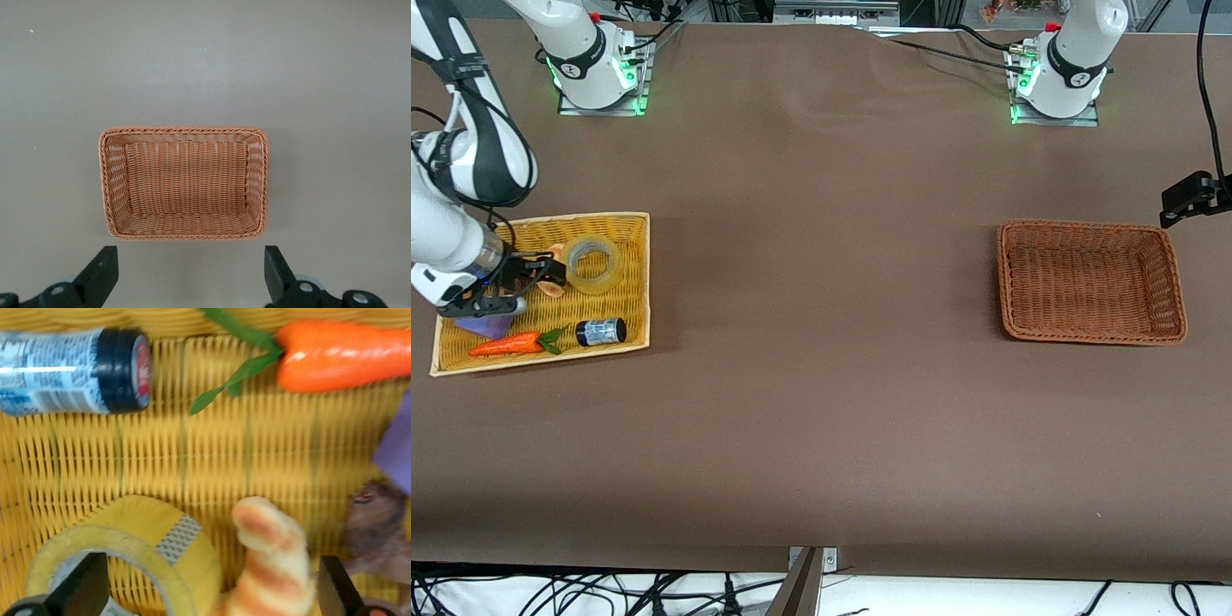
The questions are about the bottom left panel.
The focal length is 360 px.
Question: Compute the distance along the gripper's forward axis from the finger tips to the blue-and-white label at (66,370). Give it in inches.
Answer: About 1.3 inches

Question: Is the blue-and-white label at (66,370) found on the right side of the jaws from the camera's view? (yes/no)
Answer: No

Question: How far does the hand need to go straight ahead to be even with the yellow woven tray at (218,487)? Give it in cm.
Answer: About 8.6 centimetres

